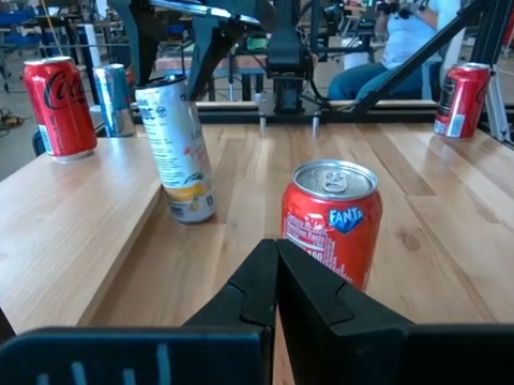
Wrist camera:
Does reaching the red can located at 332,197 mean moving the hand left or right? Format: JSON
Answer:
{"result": "right"}
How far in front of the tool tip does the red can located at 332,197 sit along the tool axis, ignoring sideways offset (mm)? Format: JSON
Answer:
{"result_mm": 95}
